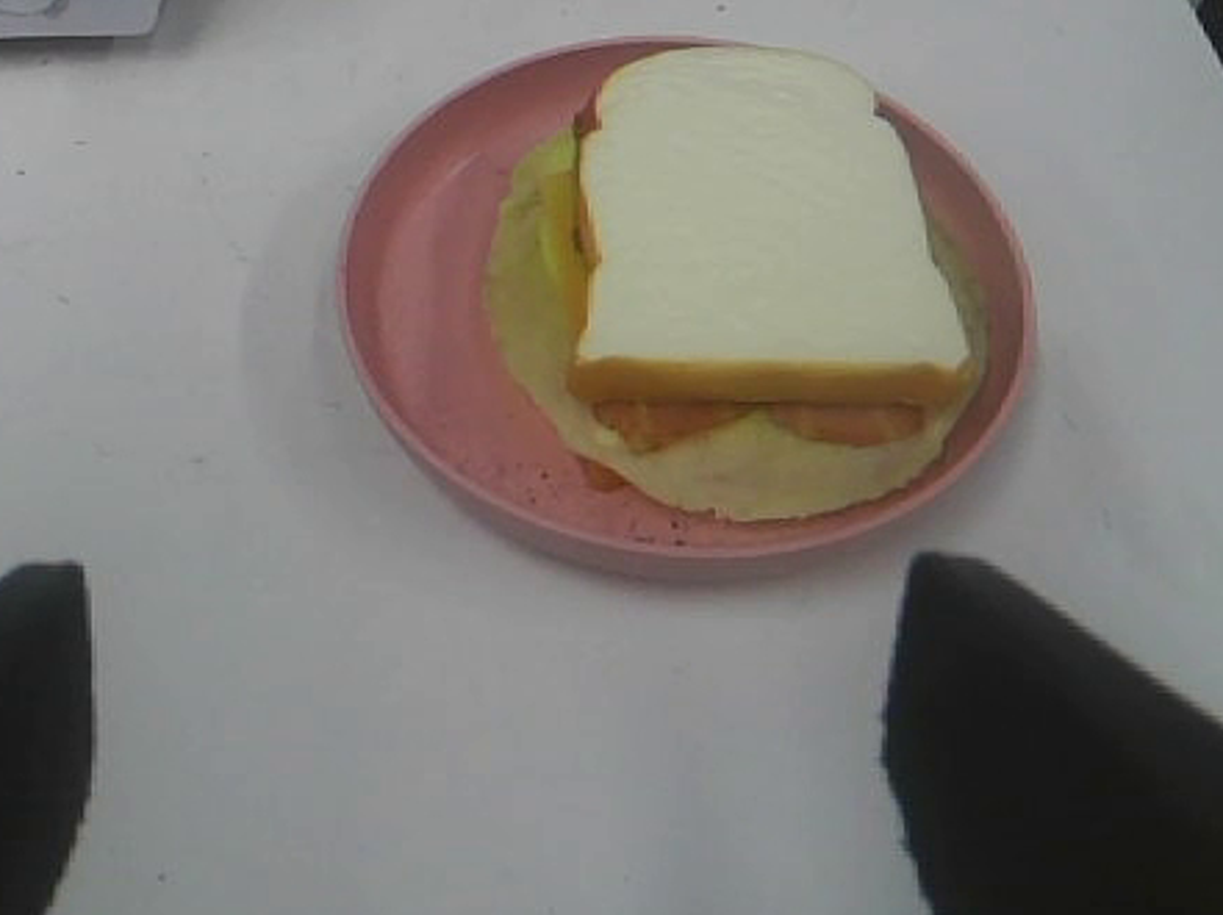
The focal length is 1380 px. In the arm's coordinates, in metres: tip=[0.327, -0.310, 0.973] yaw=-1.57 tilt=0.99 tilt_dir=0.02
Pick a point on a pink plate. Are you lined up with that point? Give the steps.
Pink plate: at (436, 339)
Where the gripper would land if it went straight down: below the image
Gap right in the image ≈ -0.016 m
Gap up in the image ≈ 0.202 m
Image right, in the arm's axes = (cos(yaw), sin(yaw)) = (cos(-1.57), sin(-1.57)) = (0.001, -1.000)
Image up, in the arm's axes = (-sin(yaw), cos(yaw)) = (1.000, 0.001)
Move = gap right × image right + gap up × image up = -0.016 × (0.001, -1.000) + 0.202 × (1.000, 0.001) = (0.202, 0.016) m
Target = tip + move = (0.327, -0.310) + (0.202, 0.016) = (0.529, -0.294) m
Length of the move = √(0.202² + 0.016²) = 0.203 m
Lined up (within 0.02 m)? 0.203 ≥ 0.02, so no
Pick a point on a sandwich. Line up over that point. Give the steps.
Sandwich: at (758, 242)
Where the gripper would land if it went straight down: below the image
Gap right in the image ≈ 0.078 m
Gap up in the image ≈ 0.201 m
Image right, in the arm's axes = (cos(yaw), sin(yaw)) = (cos(-1.57), sin(-1.57)) = (0.001, -1.000)
Image up, in the arm's axes = (-sin(yaw), cos(yaw)) = (1.000, 0.001)
Move = gap right × image right + gap up × image up = 0.078 × (0.001, -1.000) + 0.201 × (1.000, 0.001) = (0.201, -0.078) m
Target = tip + move = (0.327, -0.310) + (0.201, -0.078) = (0.528, -0.388) m
Length of the move = √(0.201² + (-0.078)²) = 0.216 m
Lined up before the move (within 0.02 m)? 0.216 ≥ 0.02, so no
